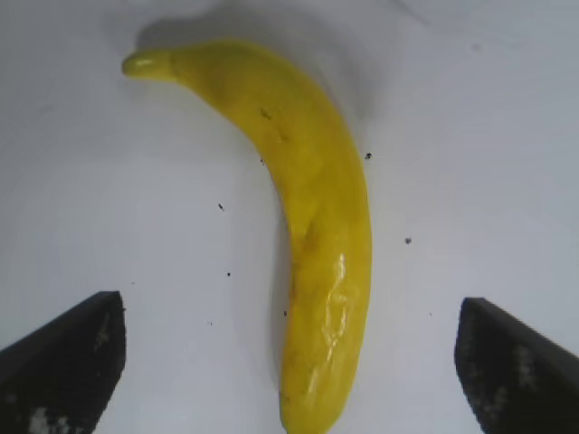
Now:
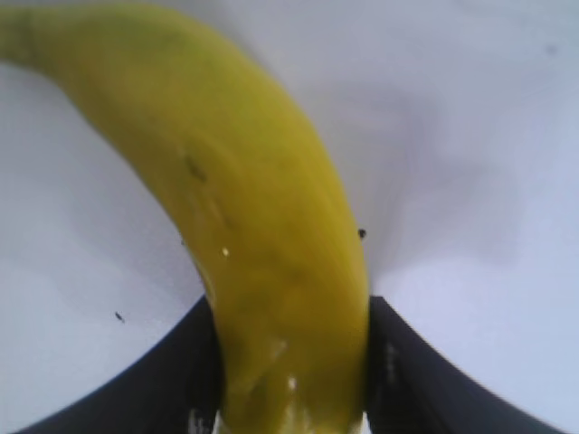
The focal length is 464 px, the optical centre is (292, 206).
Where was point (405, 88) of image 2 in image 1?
[397, 61]
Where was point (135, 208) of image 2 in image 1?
[228, 137]
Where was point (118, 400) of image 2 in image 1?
on the gripper
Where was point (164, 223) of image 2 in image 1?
[245, 147]
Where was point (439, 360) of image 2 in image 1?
on the gripper
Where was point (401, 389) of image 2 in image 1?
on the gripper
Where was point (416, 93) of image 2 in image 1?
[404, 64]
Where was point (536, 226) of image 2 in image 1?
[482, 151]
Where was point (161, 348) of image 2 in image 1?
on the gripper
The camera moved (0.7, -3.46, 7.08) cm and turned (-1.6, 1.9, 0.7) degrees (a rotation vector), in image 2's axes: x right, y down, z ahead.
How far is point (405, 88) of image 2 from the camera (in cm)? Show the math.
Match in image 1: (397, 61)
Lens distortion: small
Without the rotation = (397, 61) rotated by (1.6, -1.9, -0.7) degrees = (380, 47)
Disparity in y = 47 - 88 = -41 px
Pixels from centre = 47 - 206 = -159 px
Depth = (focal length × move down - pixels from centre × move ahead) / disparity = (464 × (-3.46) - (-159) × 7.08) / (-41) = (-1605.44 - (-1125.72)) / (-41) = -479.72 / (-41) = 11.7 cm
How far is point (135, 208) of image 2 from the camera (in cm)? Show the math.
Match in image 1: (228, 137)
Lens distortion: small
Without the rotation = (228, 137) rotated by (1.6, -1.9, -0.7) degrees = (211, 124)
Disparity in y = 124 - 208 = -84 px
Pixels from centre = 124 - 206 = -82 px
Depth = (focal length × move down - pixels from centre × move ahead) / disparity = (464 × (-3.46) - (-82) × 7.08) / (-84) = (-1605.44 - (-580.56)) / (-84) = -1024.88 / (-84) = 12.2 cm
